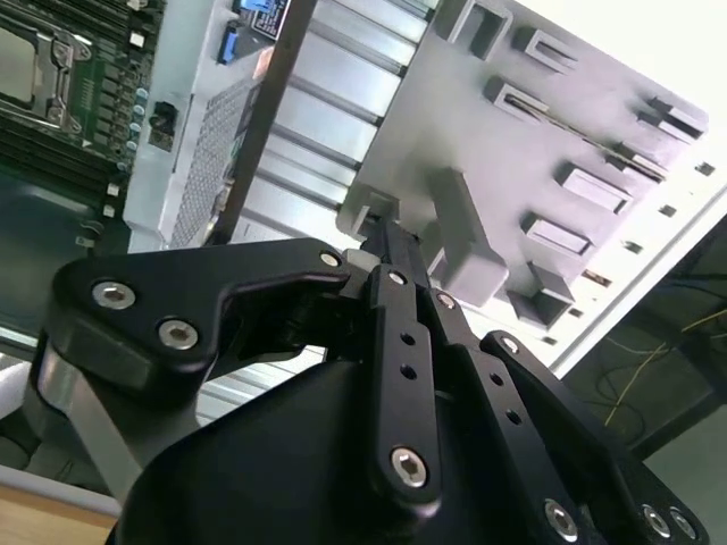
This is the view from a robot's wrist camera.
Find the depth of pixel 709,299. Report lengths in inches.
53.0 inches
Find the depth of pixel 101,457. Report lengths in inches.
2.8 inches
Find the depth of pixel 573,312. Report lengths in inches.
17.0 inches
Find the depth of pixel 302,158. Report lengths in inches.
14.2 inches
Find the depth of pixel 158,413. Report lengths in inches.
2.8 inches
Find the depth of pixel 334,214. Report lengths in inches.
15.2 inches
distance camera pixel 164,410
Report lengths in inches.
2.9 inches
need distance pixel 164,410 to pixel 334,214
Report lengths in inches.
12.7 inches
